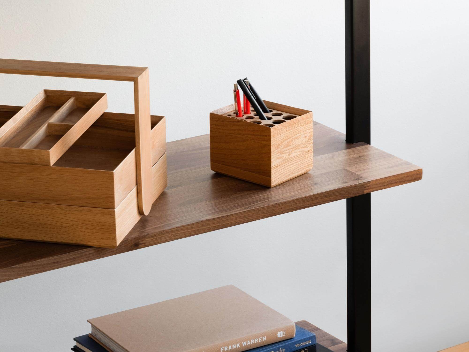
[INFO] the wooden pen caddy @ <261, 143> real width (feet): 0.4
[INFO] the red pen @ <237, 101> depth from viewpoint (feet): 4.4
